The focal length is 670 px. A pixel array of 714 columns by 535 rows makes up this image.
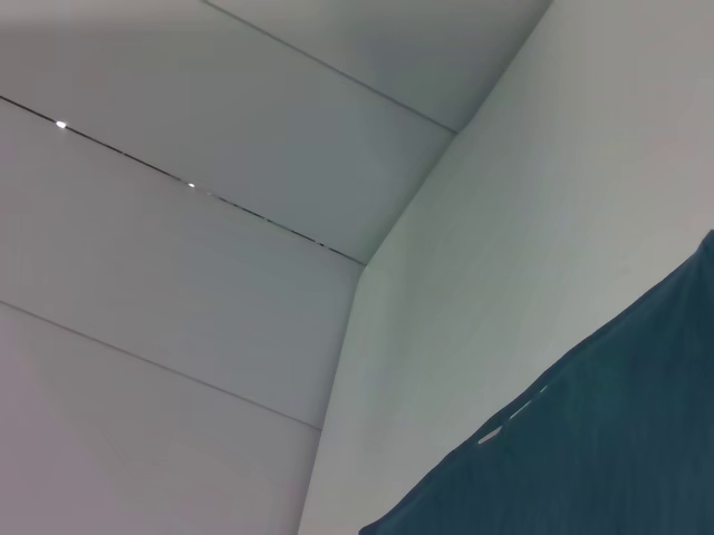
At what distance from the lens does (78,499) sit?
0.93 metres

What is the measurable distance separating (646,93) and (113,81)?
3.023ft

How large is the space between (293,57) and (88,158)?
0.46 m

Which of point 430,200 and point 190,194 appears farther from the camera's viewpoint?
point 190,194

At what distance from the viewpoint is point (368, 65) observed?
1059mm

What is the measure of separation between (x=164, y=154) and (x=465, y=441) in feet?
2.94

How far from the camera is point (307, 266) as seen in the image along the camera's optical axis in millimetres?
1323

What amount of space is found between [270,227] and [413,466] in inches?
29.57

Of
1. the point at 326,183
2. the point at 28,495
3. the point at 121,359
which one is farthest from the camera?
the point at 326,183

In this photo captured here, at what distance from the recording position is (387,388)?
87.9 centimetres

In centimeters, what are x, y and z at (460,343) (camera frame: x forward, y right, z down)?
(70.5, 10.1, 7.7)

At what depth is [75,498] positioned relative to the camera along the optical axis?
0.93 meters

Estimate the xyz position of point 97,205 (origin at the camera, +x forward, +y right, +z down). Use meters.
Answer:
(1.212, -0.474, -0.115)

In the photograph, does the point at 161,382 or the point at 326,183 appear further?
the point at 326,183

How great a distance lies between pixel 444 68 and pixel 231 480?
2.315 feet

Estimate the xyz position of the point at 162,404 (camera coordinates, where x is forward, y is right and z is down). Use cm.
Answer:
(105.4, -31.2, 20.8)

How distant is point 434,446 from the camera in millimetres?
653

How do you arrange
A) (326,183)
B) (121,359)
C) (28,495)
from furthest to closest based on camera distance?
(326,183) → (121,359) → (28,495)

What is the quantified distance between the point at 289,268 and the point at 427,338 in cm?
54.4

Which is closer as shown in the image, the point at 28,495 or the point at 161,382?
the point at 28,495

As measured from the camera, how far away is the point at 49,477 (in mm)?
934

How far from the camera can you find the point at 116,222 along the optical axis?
1.21 m

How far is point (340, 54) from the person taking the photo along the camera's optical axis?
41.46 inches
